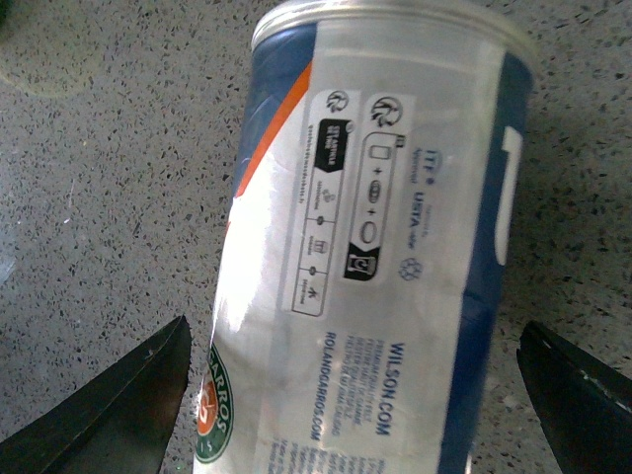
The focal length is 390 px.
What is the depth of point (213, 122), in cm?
17.3
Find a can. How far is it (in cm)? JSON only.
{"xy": [362, 259], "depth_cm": 7.1}
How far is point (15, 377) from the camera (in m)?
0.21
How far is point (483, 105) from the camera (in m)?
0.07
